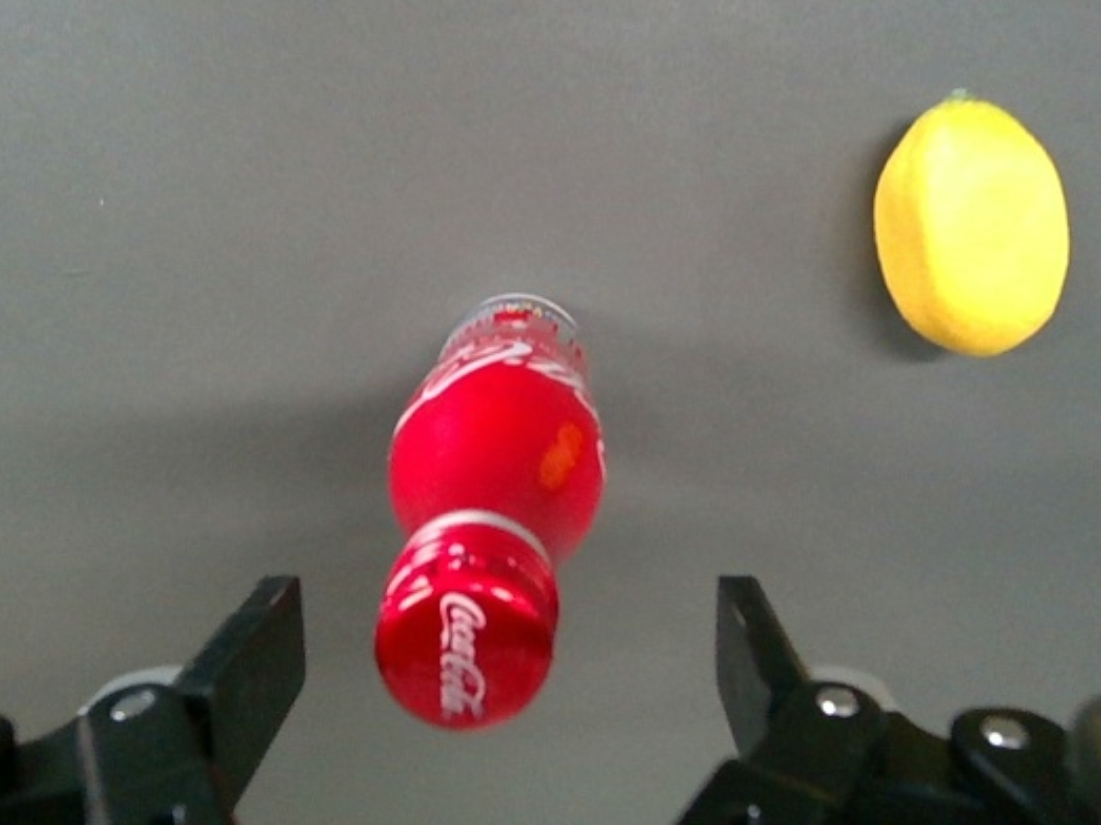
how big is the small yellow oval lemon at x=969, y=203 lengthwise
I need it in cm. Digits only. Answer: 8.5
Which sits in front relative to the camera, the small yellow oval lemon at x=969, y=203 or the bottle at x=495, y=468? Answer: bottle
